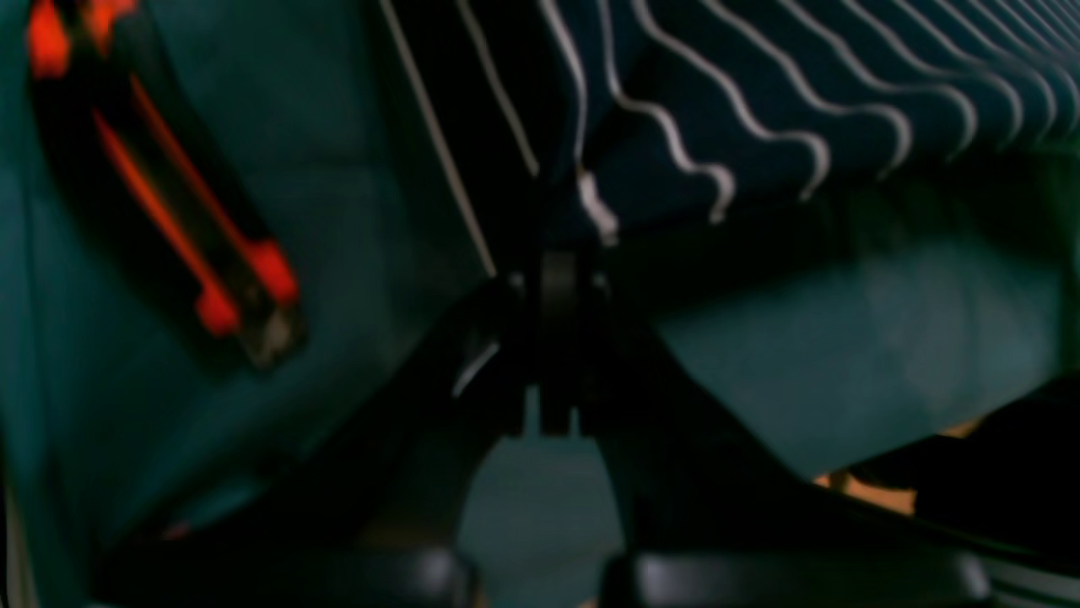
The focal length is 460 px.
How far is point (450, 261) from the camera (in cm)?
18.2
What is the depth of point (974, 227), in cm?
28.9
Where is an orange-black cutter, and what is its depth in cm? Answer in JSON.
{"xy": [103, 81], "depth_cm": 13.9}
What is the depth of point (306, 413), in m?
0.16
